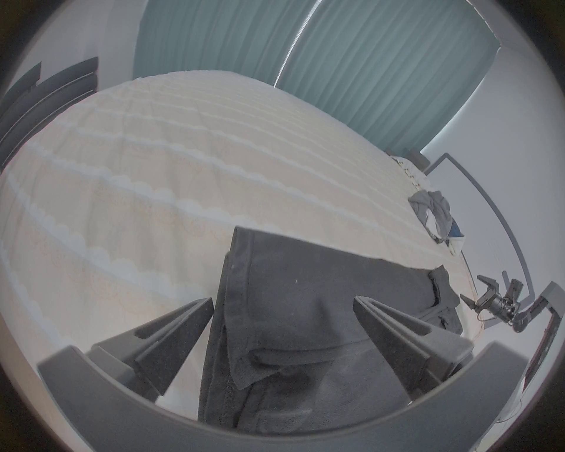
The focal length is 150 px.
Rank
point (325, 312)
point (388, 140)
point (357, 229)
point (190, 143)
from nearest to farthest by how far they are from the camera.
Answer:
point (325, 312)
point (190, 143)
point (357, 229)
point (388, 140)

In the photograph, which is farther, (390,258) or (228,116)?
(228,116)

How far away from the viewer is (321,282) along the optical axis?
134 millimetres

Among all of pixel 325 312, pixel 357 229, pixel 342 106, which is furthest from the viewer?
pixel 342 106

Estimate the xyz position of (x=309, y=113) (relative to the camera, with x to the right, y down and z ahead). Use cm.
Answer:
(13.3, -54.7, 63.1)

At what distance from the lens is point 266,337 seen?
87 mm

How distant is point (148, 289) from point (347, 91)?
167.0 cm

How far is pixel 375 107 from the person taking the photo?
1.058m

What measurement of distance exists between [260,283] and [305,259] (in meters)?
0.050

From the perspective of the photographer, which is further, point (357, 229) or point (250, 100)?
point (250, 100)

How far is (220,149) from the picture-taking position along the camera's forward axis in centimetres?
19.7

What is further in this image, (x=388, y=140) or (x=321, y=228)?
(x=388, y=140)

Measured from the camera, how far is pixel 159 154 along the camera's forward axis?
0.145 m

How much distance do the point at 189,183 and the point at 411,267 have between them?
1.326 ft

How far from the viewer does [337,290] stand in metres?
0.137

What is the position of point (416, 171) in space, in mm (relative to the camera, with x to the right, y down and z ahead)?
(1083, -444, 940)

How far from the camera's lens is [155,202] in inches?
4.65

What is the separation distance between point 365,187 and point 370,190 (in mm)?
22

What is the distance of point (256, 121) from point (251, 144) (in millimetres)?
120

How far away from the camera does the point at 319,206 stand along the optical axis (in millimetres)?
216

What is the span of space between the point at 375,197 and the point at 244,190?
12.92 inches

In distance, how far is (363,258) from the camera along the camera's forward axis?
0.180 m

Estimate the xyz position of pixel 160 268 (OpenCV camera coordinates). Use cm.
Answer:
(-9.2, 3.2, 9.5)
